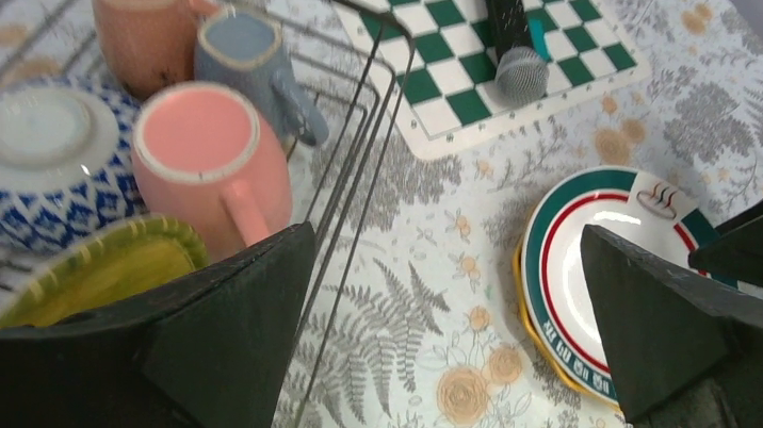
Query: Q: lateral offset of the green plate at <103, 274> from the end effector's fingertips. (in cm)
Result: Left 13.2 cm
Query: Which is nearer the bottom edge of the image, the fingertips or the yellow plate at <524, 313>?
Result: The yellow plate at <524, 313>
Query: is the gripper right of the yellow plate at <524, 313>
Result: No
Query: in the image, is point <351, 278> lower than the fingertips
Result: Yes
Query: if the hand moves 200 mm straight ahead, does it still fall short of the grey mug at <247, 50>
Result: No
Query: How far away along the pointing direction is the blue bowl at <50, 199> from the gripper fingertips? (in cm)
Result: Approximately 6.8 cm
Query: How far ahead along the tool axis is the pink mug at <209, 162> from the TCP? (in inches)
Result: Approximately 2.6 in
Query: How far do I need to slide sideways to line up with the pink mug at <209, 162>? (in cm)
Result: Left 11.5 cm
